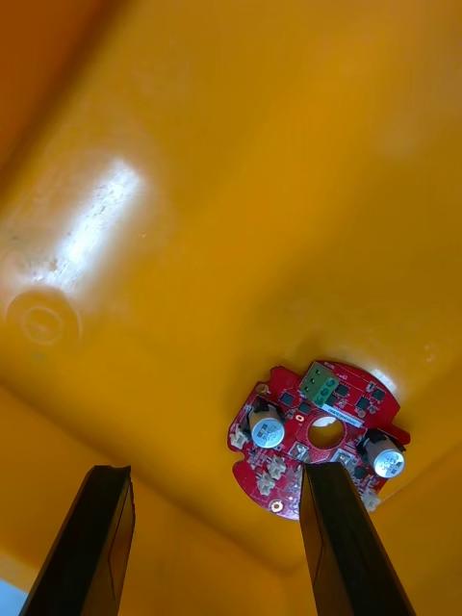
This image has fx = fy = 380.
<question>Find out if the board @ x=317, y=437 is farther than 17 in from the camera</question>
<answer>No</answer>
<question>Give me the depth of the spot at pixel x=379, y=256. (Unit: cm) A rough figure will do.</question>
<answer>17 cm</answer>
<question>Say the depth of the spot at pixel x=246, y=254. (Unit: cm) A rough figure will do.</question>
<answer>17 cm</answer>
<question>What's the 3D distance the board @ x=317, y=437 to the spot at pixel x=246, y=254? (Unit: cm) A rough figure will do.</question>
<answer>10 cm</answer>
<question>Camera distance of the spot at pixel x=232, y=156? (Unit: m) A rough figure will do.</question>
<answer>0.16 m</answer>
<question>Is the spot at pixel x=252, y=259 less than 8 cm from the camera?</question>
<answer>No</answer>
